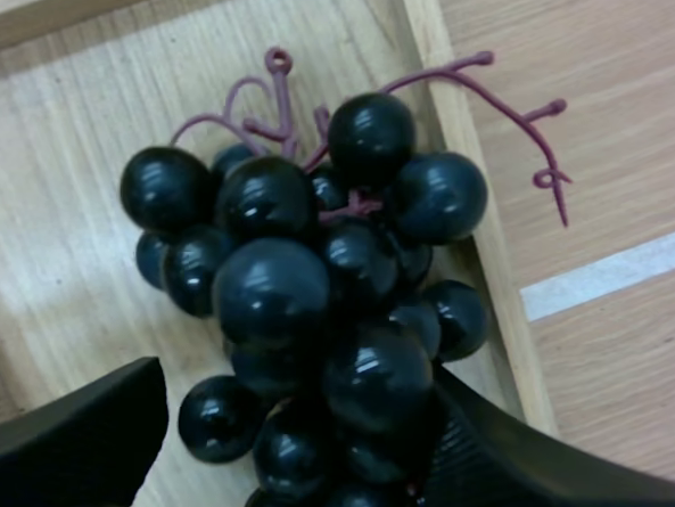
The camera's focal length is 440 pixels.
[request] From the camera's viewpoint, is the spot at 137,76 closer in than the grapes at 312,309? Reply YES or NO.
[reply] NO
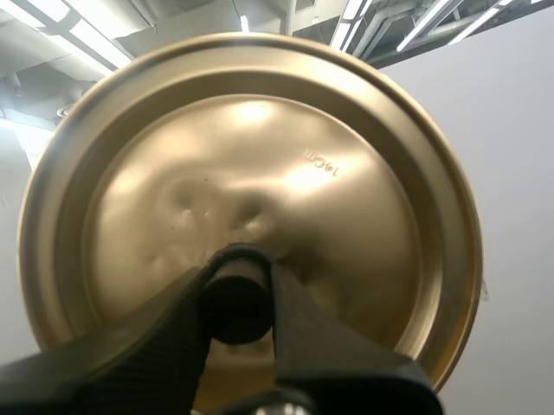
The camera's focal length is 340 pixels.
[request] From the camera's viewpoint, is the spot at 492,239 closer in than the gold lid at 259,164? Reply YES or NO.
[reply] NO
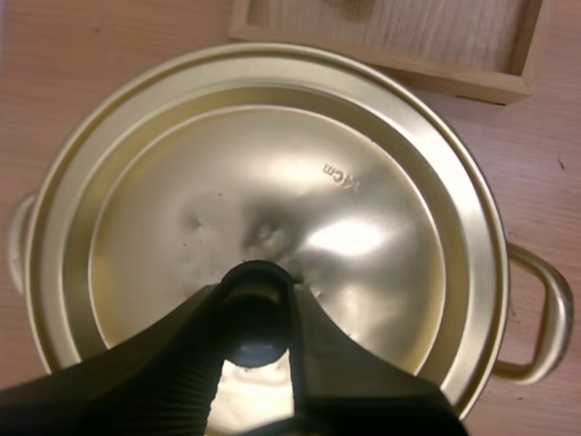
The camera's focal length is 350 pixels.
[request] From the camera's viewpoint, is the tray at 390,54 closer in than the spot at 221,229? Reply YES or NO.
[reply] NO
